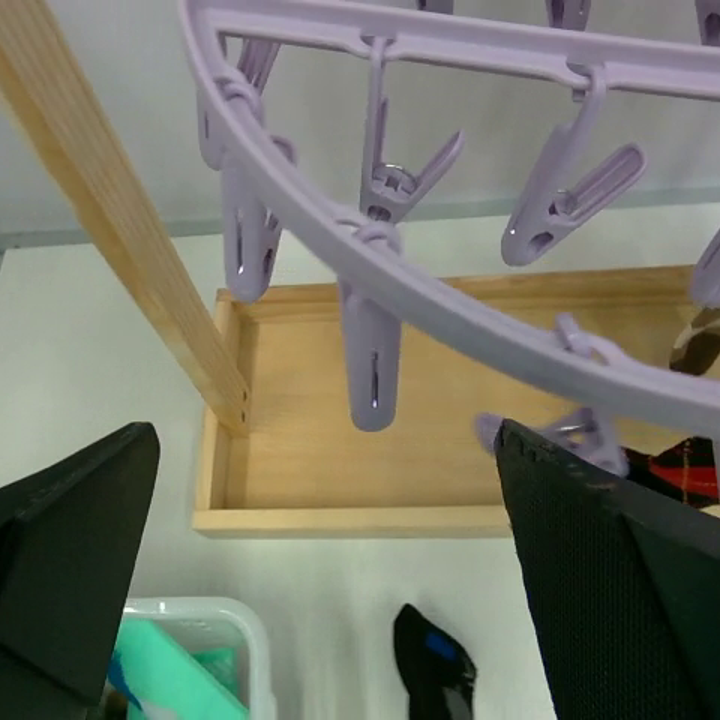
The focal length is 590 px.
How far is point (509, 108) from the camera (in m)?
0.565
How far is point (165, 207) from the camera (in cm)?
69.5
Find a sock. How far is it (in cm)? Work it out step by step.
Location: (437, 671)
Edge pixels: (396, 662), (471, 662)
Span in pixels = 471 - 396 = 75 px
Real span ≈ 5.8 cm
Depth = focal length × real span / span in pixels = 590 × 5.8 / 75 = 45.6 cm
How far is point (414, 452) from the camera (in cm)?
53.9
